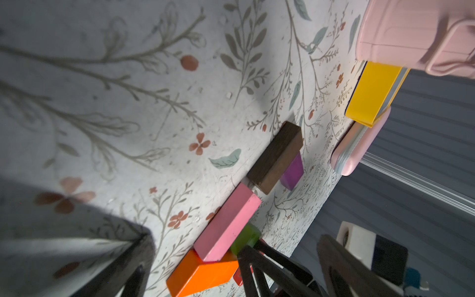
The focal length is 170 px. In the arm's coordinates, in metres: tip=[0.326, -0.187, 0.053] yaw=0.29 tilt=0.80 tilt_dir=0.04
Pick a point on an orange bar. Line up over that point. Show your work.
Orange bar: pixel (195, 276)
Where the gripper would land: (200, 203)
Error right in the image ~ -0.022 m
Error up in the image ~ -0.050 m
Image right, in the arm's axes = (cos(yaw), sin(yaw)) = (cos(0.29), sin(0.29)) = (0.958, 0.286)
Image up, in the arm's axes = (-sin(yaw), cos(yaw)) = (-0.286, 0.958)
Move = error right * image right + error up * image up = -0.022 * (0.958, 0.286) + (-0.050) * (-0.286, 0.958) = (-0.007, -0.054) m
New position = tip + move = (0.326, -0.187) + (-0.007, -0.054) = (0.319, -0.241) m
Length of the move = sqrt((-0.007)**2 + (-0.054)**2) = 0.054 m
Already lined up (within 0.02 m)? 0.054 >= 0.02, so no
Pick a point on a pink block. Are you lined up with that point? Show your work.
Pink block: pixel (215, 240)
Where the gripper would land: (200, 203)
Error right in the image ~ 0.000 m
Error up in the image ~ -0.030 m
Image right, in the arm's axes = (cos(yaw), sin(yaw)) = (cos(0.29), sin(0.29)) = (0.958, 0.286)
Image up, in the arm's axes = (-sin(yaw), cos(yaw)) = (-0.286, 0.958)
Move = error right * image right + error up * image up = 0.000 * (0.958, 0.286) + (-0.030) * (-0.286, 0.958) = (0.009, -0.029) m
New position = tip + move = (0.326, -0.187) + (0.009, -0.029) = (0.335, -0.216) m
Length of the move = sqrt(0.009**2 + (-0.029)**2) = 0.030 m
Lined up (within 0.02 m)? 0.030 >= 0.02, so no
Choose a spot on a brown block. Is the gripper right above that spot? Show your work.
Brown block: pixel (271, 165)
Where the gripper would land: (200, 203)
Error right in the image ~ 0.060 m
Error up in the image ~ 0.005 m
Image right, in the arm's axes = (cos(yaw), sin(yaw)) = (cos(0.29), sin(0.29)) = (0.958, 0.286)
Image up, in the arm's axes = (-sin(yaw), cos(yaw)) = (-0.286, 0.958)
Move = error right * image right + error up * image up = 0.060 * (0.958, 0.286) + 0.005 * (-0.286, 0.958) = (0.056, 0.022) m
New position = tip + move = (0.326, -0.187) + (0.056, 0.022) = (0.382, -0.165) m
Length of the move = sqrt(0.056**2 + 0.022**2) = 0.060 m
Lined up (within 0.02 m)? 0.060 >= 0.02, so no
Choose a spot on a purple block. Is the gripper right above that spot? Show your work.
Purple block: pixel (292, 174)
Where the gripper would land: (200, 203)
Error right in the image ~ 0.104 m
Error up in the image ~ -0.034 m, after correcting for the viewing angle (in raw pixels, the point is above the landing spot)
Image right, in the arm's axes = (cos(yaw), sin(yaw)) = (cos(0.29), sin(0.29)) = (0.958, 0.286)
Image up, in the arm's axes = (-sin(yaw), cos(yaw)) = (-0.286, 0.958)
Move = error right * image right + error up * image up = 0.104 * (0.958, 0.286) + (-0.034) * (-0.286, 0.958) = (0.109, -0.003) m
New position = tip + move = (0.326, -0.187) + (0.109, -0.003) = (0.435, -0.190) m
Length of the move = sqrt(0.109**2 + (-0.003)**2) = 0.109 m
Lined up (within 0.02 m)? 0.109 >= 0.02, so no
